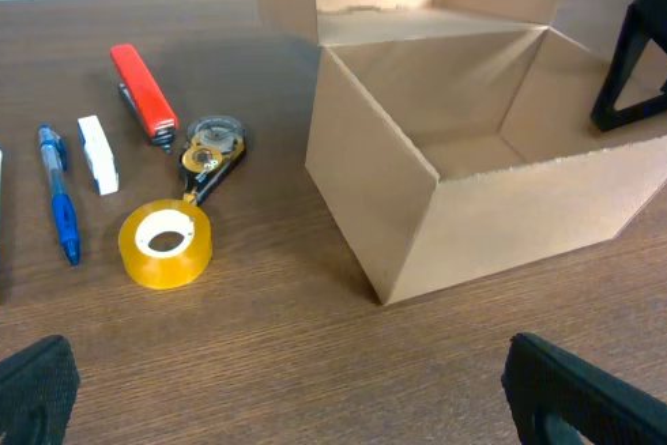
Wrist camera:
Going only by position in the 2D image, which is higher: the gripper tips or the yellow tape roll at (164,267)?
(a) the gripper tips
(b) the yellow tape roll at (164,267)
(b) the yellow tape roll at (164,267)
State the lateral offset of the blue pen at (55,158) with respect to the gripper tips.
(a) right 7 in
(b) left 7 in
(b) left 7 in
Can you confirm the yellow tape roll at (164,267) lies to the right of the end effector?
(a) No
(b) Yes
(a) No
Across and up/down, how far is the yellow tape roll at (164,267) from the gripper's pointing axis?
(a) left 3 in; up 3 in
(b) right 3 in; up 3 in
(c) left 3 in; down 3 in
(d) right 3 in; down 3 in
(c) left 3 in; down 3 in
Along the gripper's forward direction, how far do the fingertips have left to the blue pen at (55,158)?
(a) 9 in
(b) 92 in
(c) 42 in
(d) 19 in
(a) 9 in
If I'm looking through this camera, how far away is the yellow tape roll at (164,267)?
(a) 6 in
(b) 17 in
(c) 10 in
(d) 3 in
(c) 10 in
